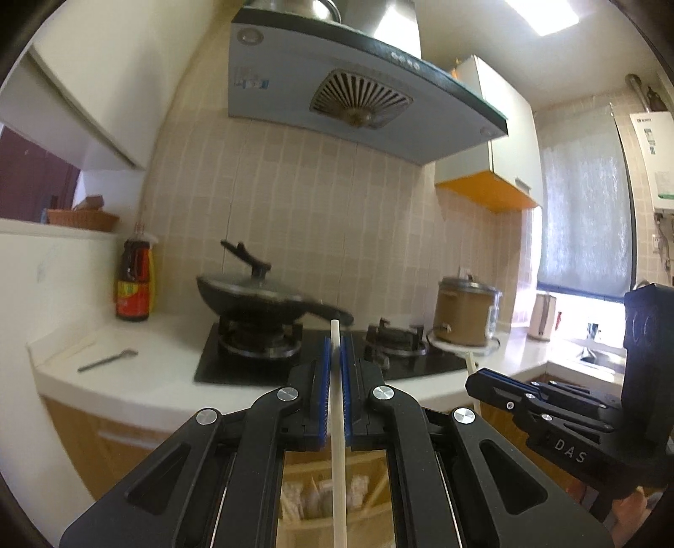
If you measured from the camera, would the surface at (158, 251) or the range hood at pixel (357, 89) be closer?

range hood at pixel (357, 89)

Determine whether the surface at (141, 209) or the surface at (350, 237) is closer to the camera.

surface at (141, 209)

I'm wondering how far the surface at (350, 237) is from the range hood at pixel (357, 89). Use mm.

563

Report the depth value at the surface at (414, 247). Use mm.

1126

